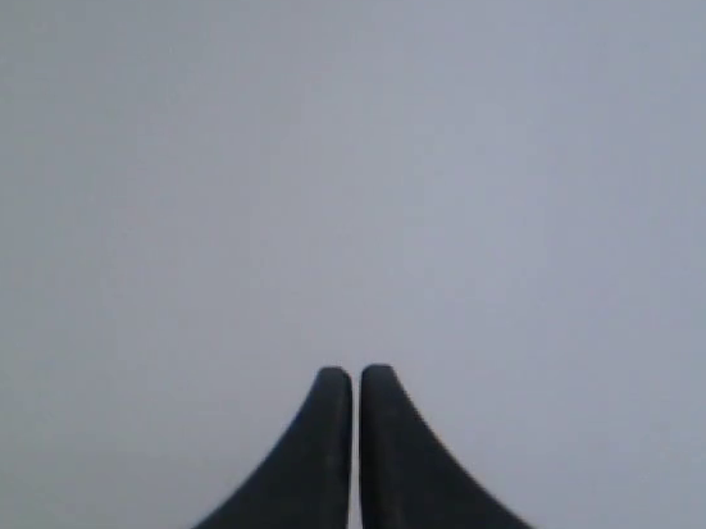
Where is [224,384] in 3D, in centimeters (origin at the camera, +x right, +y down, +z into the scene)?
(-8.5, 8.0, 42.3)

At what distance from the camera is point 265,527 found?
70 mm

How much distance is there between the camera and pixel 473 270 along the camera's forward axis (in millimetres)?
427

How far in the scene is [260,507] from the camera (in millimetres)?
74

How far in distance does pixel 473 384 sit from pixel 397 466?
0.363 meters

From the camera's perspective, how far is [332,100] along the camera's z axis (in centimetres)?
41.2

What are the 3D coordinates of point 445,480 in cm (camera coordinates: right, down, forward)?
(1.1, 2.7, 8.0)

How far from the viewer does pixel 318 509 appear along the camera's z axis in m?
0.074

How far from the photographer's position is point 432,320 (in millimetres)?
428

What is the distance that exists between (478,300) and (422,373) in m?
0.063

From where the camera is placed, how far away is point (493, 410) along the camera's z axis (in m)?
0.435

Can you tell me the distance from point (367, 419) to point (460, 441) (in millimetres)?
359

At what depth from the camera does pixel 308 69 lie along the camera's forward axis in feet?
1.343

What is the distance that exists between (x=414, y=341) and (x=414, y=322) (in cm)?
1.3

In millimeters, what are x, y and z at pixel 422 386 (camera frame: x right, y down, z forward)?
(47, 82, 431)

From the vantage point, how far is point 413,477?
0.080m
